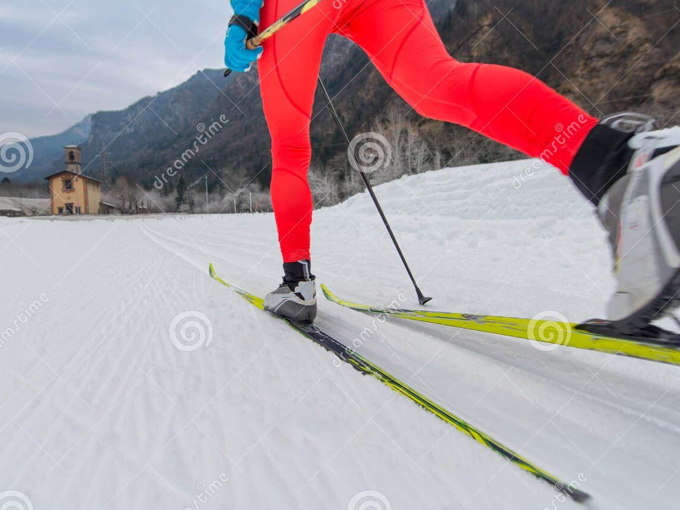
> Give me the width of the gray ski boot seen at (294,294), please. Answer in millimeters. Just the number.
112
> The black ankle cuff seen at (600,162) length? Answer in millimeters. Just the number.
113
